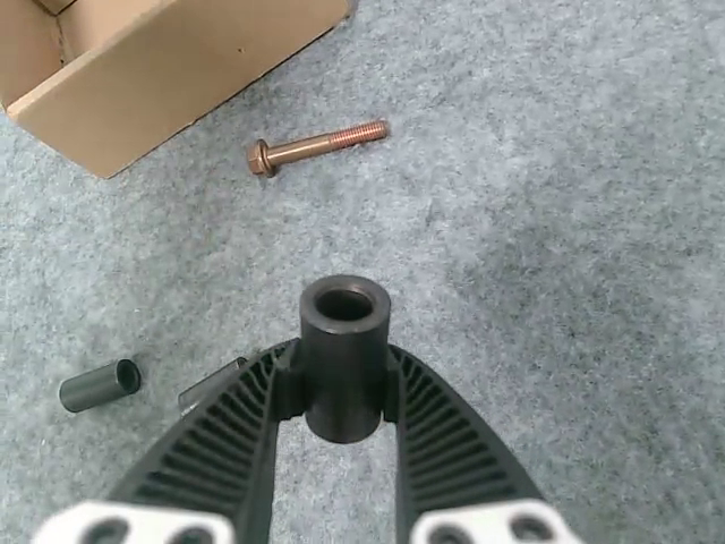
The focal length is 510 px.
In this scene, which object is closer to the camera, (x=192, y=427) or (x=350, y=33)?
(x=192, y=427)

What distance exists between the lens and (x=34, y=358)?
0.29m

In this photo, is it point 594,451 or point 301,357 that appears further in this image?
point 594,451

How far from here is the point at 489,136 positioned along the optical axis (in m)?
0.26

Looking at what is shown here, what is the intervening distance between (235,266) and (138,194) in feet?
0.29

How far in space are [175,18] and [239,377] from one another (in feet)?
0.74

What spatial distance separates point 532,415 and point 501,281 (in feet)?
0.19

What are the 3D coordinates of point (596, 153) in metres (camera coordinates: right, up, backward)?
(0.103, 0.055, -0.236)

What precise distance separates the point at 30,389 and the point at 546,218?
0.942ft

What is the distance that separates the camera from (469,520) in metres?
0.07

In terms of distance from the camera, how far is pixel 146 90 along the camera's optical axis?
28.5cm

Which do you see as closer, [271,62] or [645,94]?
[645,94]

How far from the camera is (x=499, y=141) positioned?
0.25 m

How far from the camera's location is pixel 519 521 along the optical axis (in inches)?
2.98

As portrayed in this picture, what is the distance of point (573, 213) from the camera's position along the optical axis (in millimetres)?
230

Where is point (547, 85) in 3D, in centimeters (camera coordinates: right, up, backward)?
(8.7, 9.3, -25.5)

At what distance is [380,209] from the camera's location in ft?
0.85
